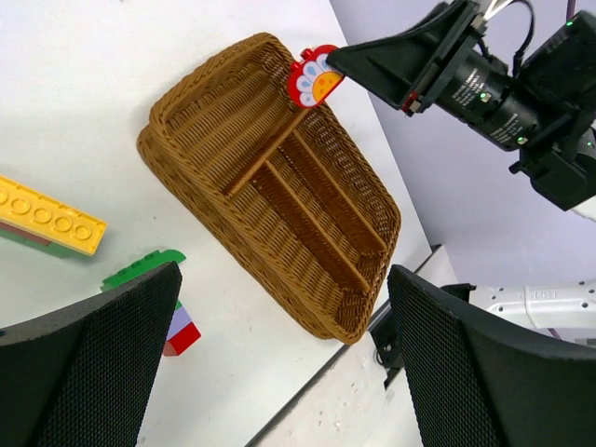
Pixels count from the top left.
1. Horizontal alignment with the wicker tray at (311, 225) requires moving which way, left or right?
right
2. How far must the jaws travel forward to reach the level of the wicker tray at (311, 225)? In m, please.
0.244
